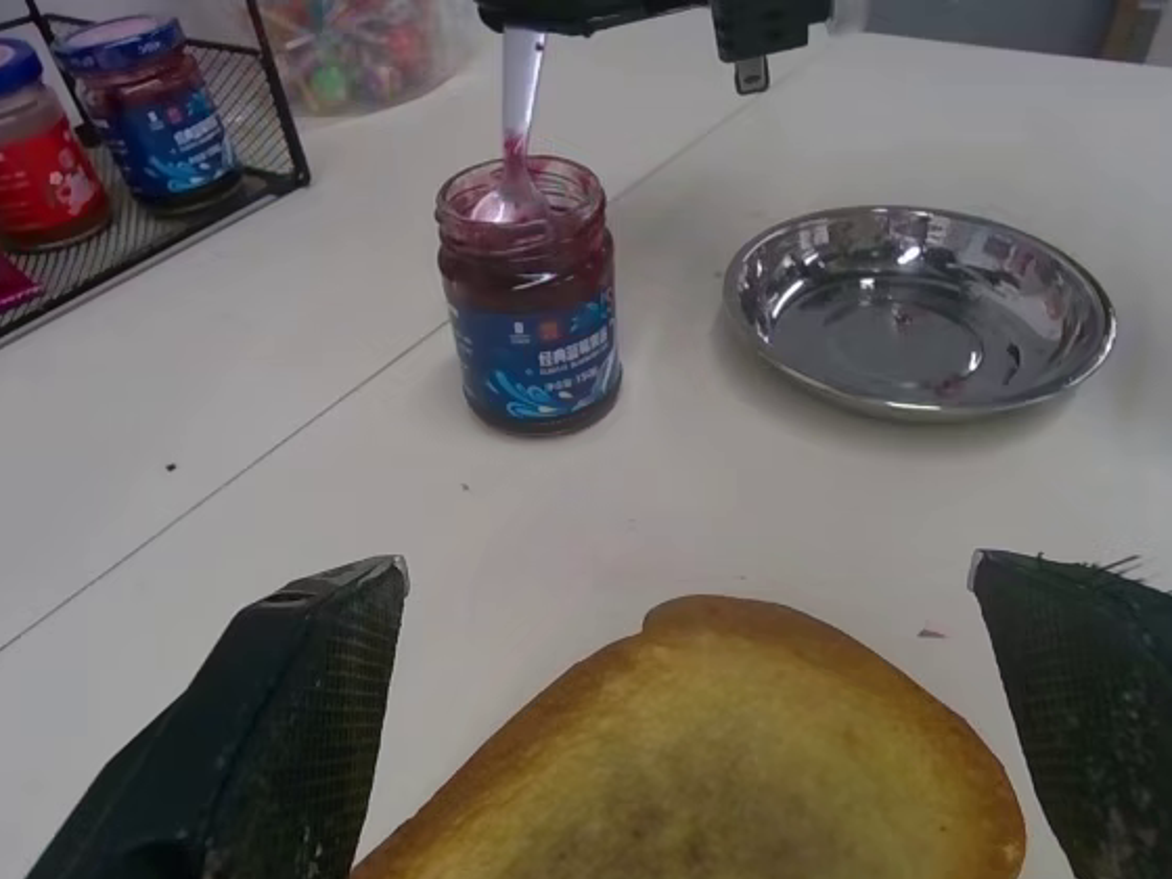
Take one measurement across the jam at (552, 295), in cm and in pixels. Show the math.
Physical size ~ 5.2 cm
Opposite edges: (449, 302), (612, 291)
Size in pixels = sqrt((612 - 449)**2 + (302 - 291)**2) = 163 px
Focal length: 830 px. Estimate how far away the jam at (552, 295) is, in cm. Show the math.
Depth = focal length * physical size / size in pixels = 830 * 5.2 / 163 = 26.5 cm
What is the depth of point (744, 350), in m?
0.33
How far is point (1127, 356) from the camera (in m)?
0.31
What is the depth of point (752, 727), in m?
0.19
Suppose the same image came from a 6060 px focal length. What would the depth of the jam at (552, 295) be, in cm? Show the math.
Depth = focal length * physical size / size in pixels = 6060 * 5.2 / 163 = 193.3 cm
